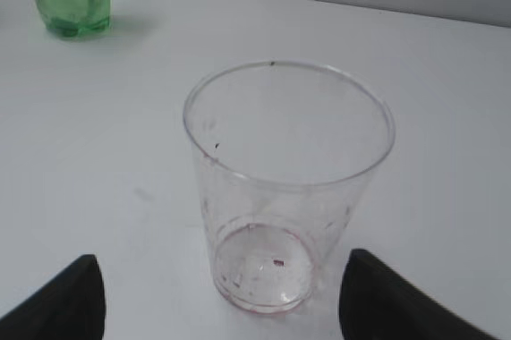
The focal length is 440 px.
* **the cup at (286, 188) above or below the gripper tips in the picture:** above
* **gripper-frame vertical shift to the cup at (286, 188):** 2.2 cm up
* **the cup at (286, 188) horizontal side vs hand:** right
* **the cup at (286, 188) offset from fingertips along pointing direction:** 2.0 cm
